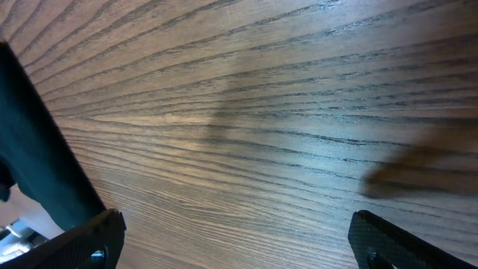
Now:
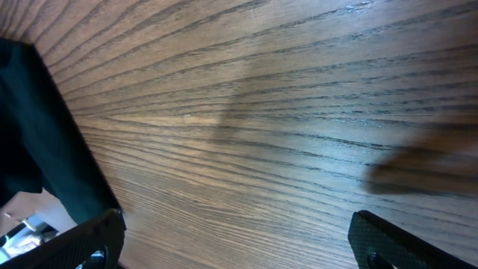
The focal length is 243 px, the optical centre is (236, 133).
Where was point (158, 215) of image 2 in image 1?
[145, 216]
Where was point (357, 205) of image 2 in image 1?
[338, 201]
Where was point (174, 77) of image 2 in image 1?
[153, 75]
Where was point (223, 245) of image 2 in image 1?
[210, 244]
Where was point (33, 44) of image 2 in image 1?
[7, 43]
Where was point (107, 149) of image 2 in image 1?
[89, 150]
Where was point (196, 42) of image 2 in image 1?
[173, 39]
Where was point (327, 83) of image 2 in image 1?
[303, 79]
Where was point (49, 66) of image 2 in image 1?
[25, 66]
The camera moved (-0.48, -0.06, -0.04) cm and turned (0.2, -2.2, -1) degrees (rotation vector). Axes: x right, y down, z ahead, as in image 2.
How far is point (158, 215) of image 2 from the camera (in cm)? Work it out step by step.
Same point in image 1: (145, 216)
Lens distortion: small
With the camera's turn undone = (145, 216) rotated by (-0.2, 2.2, 1) degrees = (154, 214)
Disparity in x = 154 − 158 = -4 px, too small to triangulate
Depth ≈ 24.4 cm
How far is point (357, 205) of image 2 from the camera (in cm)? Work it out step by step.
Same point in image 1: (338, 201)
Lens distortion: small
With the camera's turn undone = (338, 201) rotated by (-0.2, 2.2, 1) degrees = (348, 205)
Disparity in x = 348 − 357 = -9 px, too small to triangulate
Depth ≈ 10.8 cm
